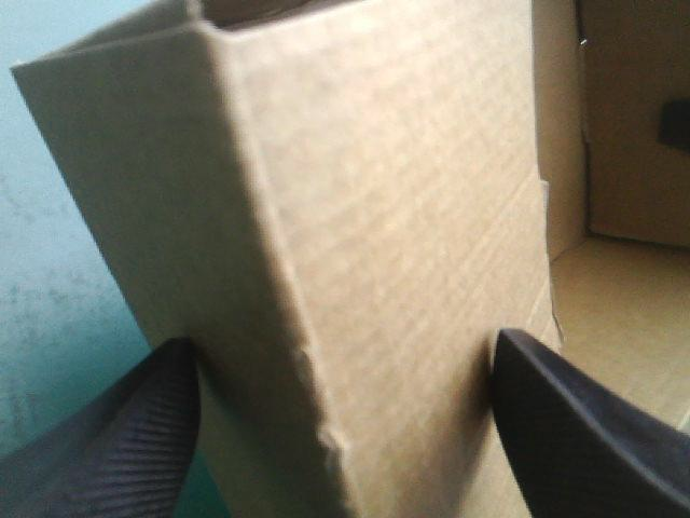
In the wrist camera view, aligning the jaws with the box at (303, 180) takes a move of 0.007m to the left and 0.052m up.
